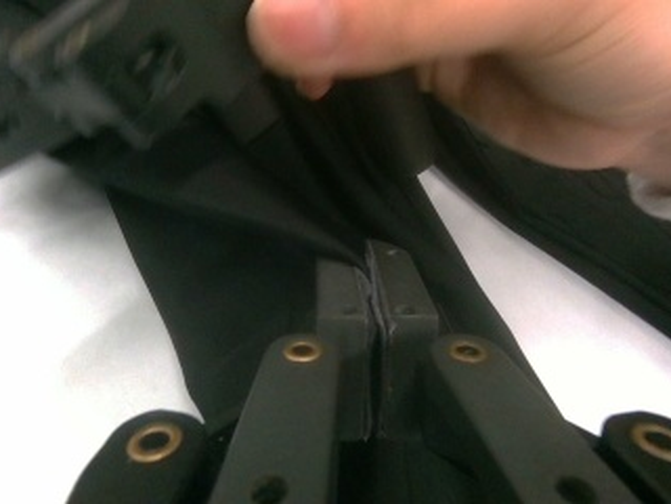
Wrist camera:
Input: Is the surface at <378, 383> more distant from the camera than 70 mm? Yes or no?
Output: yes
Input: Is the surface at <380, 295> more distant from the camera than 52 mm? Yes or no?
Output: yes
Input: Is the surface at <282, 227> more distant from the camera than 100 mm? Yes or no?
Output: yes
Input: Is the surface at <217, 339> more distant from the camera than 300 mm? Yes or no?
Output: no
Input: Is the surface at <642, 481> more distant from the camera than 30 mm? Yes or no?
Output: yes
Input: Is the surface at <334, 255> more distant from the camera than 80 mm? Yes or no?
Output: yes
